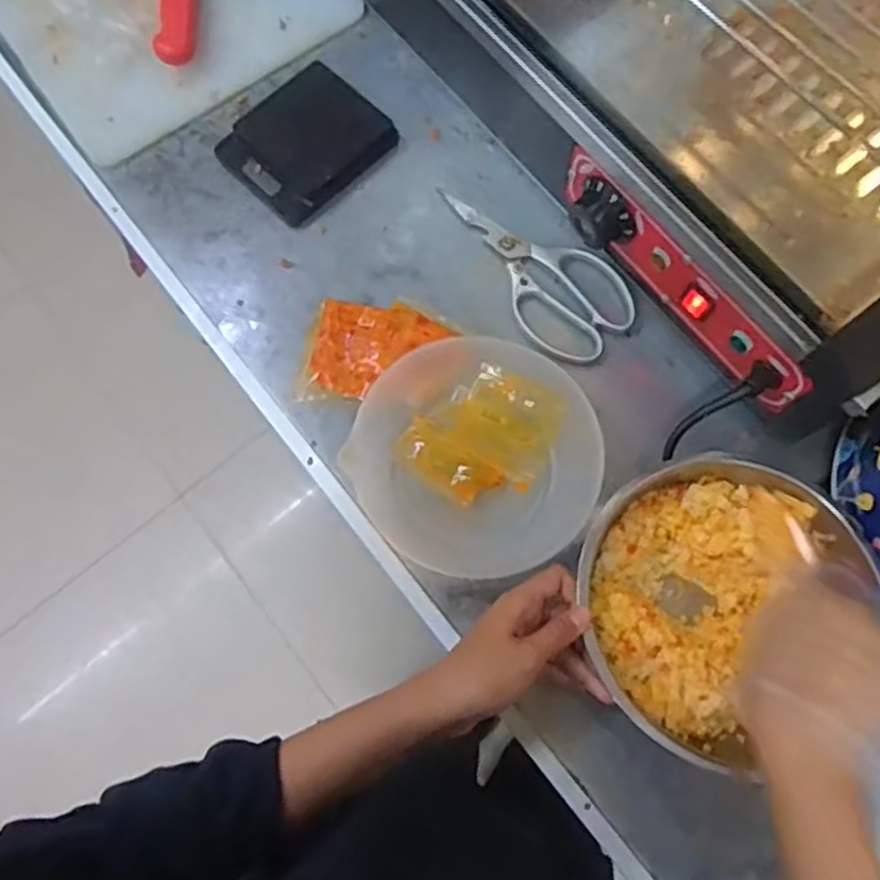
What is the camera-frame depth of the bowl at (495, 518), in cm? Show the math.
Opposite edges: (337, 457), (605, 457)
Physical span across the view: about 19.6 cm
Apparent span = 605 - 337 = 268 px
Focal length: about 730 px
Distance = focal length * physical span / apparent span = 730 * 19.6 / 268 = 53.4 cm
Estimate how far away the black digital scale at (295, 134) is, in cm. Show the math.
Opposite edges: (250, 190), (362, 95)
Physical span across the view: about 12.7 cm
Apparent span = sqrt((362 - 250)^2 + (190 - 95)^2) = 147 px
Distance = focal length * physical span / apparent span = 730 * 12.7 / 147 = 63.1 cm
